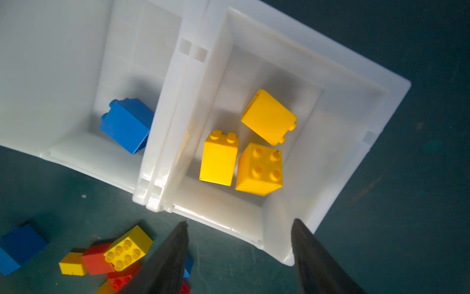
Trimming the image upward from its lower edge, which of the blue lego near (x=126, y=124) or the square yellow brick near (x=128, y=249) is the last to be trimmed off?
the blue lego
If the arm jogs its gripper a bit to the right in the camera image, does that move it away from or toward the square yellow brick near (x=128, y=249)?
away from
